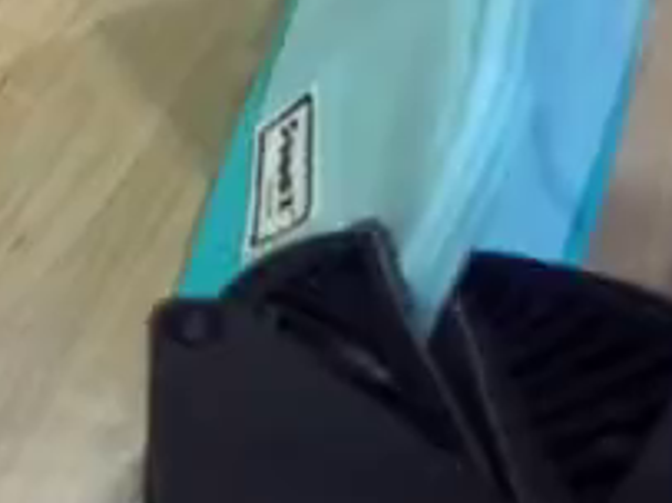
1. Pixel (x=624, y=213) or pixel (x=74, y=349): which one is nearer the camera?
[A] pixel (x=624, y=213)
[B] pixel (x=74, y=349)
[B]
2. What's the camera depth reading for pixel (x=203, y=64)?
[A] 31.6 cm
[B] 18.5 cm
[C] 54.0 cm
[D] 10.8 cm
[A]
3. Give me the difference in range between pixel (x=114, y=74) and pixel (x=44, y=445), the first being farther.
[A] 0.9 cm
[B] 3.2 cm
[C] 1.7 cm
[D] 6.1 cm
[D]
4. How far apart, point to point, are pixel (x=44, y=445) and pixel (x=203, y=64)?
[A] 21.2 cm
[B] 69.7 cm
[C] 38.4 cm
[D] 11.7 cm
[D]
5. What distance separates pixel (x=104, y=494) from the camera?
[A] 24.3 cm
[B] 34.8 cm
[A]
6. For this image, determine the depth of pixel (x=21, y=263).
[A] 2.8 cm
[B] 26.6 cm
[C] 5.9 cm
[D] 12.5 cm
[B]
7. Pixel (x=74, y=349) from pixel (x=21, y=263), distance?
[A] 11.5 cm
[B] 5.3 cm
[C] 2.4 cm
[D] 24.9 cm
[C]
